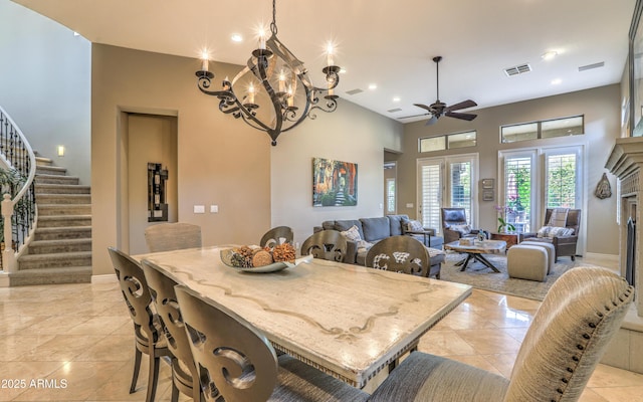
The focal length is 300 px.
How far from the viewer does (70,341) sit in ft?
8.45

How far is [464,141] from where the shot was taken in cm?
778

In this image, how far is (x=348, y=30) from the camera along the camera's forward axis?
3.85 m

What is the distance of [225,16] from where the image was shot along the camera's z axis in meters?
3.51

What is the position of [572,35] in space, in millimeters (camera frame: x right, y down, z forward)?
(3411, -2249, 4027)

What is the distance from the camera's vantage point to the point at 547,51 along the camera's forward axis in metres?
4.47

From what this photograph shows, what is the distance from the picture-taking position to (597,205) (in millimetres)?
5961

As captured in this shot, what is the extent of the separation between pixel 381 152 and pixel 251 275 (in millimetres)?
6636

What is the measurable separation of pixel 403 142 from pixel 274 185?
198 inches

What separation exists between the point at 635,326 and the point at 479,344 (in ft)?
3.38

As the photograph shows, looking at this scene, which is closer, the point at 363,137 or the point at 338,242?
the point at 338,242

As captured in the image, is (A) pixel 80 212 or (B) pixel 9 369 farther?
(A) pixel 80 212

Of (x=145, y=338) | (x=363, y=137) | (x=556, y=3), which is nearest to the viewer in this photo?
(x=145, y=338)

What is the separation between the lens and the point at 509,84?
5797 millimetres

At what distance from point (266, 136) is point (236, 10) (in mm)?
1964

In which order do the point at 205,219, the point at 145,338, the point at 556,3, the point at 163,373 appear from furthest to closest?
the point at 205,219 > the point at 556,3 > the point at 163,373 > the point at 145,338

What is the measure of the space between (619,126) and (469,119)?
10.4 ft

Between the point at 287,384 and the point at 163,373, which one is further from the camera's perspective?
the point at 163,373

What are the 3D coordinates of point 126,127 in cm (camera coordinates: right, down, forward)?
(-309, -117, 468)

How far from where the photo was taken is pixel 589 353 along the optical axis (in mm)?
613

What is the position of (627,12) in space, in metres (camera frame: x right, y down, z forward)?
(3.63, -2.23, 3.51)

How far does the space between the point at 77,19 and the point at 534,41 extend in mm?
6025

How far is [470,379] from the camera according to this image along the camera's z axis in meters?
1.19
